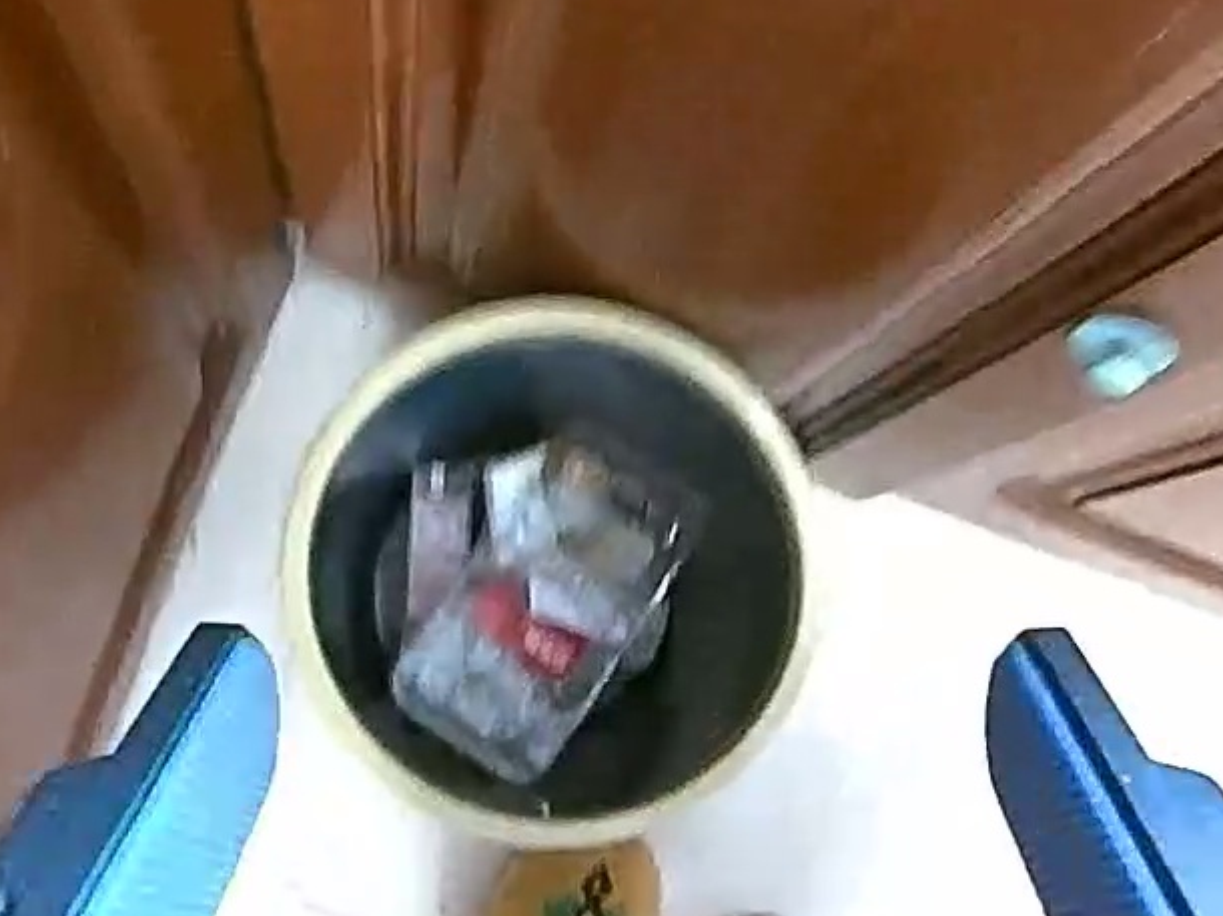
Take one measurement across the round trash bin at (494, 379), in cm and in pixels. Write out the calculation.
Actual span ~ 24.5 cm
Edges: (283, 584), (804, 558)
Span in pixels = sqrt((804 - 283)**2 + (584 - 558)**2) = 522 px
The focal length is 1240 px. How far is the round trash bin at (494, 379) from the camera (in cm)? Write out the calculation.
Depth = focal length * actual span / span in pixels = 1240 * 24.5 / 522 = 58.2 cm
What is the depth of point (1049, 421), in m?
0.538
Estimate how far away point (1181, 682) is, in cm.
81.5
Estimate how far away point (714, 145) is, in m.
0.428
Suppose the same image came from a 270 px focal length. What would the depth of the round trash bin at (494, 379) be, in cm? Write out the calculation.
Depth = focal length * actual span / span in pixels = 270 * 24.5 / 522 = 12.7 cm
